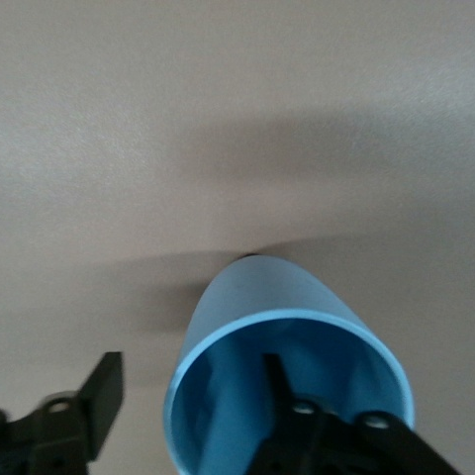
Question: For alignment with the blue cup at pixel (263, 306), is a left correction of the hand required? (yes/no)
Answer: no

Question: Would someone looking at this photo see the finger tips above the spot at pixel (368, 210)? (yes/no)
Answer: no

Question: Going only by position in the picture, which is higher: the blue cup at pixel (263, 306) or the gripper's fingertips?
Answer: the blue cup at pixel (263, 306)

